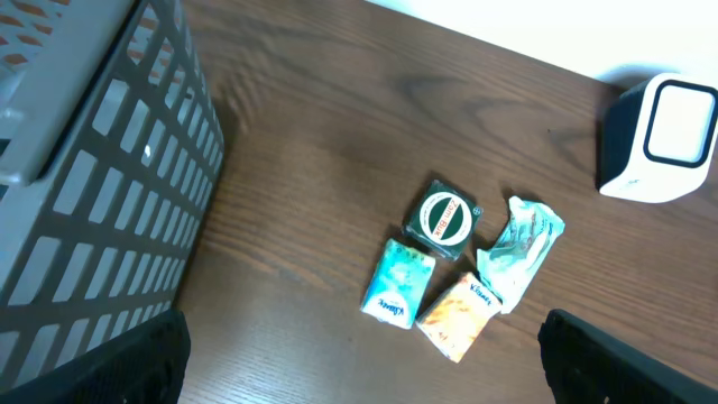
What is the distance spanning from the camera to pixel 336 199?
39.8cm

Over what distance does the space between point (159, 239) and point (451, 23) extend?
1.348 feet

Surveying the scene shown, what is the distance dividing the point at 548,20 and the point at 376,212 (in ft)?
0.955

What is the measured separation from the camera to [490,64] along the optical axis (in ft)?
1.500

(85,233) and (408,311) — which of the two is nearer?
(85,233)

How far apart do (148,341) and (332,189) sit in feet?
1.057

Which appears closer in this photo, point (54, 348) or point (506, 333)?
point (54, 348)

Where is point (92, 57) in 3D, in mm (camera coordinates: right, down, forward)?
(-97, -52, 129)

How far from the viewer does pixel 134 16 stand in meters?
0.148

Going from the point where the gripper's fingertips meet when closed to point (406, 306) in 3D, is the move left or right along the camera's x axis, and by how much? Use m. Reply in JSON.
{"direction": "right", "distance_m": 0.044}

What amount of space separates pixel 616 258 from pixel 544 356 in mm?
408

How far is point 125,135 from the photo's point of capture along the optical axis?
0.556 ft

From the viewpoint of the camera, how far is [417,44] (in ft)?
1.488

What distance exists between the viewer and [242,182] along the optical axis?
1.285 ft

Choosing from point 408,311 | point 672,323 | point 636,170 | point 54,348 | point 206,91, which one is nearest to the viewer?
point 54,348

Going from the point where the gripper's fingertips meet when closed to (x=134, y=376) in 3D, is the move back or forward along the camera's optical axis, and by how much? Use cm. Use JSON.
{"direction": "back", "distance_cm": 1.7}

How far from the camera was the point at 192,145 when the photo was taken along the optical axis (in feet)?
0.851

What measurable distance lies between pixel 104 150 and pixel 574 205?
0.452 metres

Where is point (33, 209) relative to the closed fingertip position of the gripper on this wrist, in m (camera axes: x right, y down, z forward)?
(-0.111, -0.031, 0.028)

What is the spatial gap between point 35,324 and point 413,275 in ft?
0.919

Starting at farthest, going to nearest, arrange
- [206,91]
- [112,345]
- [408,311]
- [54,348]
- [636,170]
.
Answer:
[636,170]
[408,311]
[206,91]
[54,348]
[112,345]

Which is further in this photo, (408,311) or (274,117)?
(274,117)

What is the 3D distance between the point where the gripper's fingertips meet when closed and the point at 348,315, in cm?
28.9

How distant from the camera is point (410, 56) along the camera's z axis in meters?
0.448

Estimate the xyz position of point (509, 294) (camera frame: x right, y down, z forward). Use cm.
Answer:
(14.9, 9.3, 36.6)

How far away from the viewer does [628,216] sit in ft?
1.410

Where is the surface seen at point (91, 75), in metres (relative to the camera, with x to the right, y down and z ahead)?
(-0.098, -0.046, 0.130)
